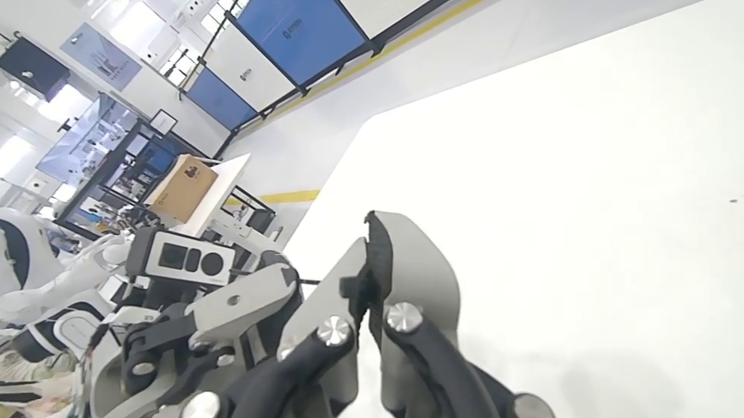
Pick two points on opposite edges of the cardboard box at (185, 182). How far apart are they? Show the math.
Physical size ≈ 32.1 cm
Edges: (160, 217), (202, 161)
Size in the image = √((202 − 160)² + (217 − 161)²) = 70 px
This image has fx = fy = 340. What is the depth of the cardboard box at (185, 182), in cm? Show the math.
Depth = focal length × physical size ÷ size in the image = 340 × 32.1 ÷ 70 = 155.9 cm
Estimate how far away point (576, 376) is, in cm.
22.4
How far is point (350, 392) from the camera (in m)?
0.093
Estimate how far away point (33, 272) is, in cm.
105.2
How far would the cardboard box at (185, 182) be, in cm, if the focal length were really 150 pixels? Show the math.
Depth = focal length × physical size ÷ size in the image = 150 × 32.1 ÷ 70 = 68.8 cm
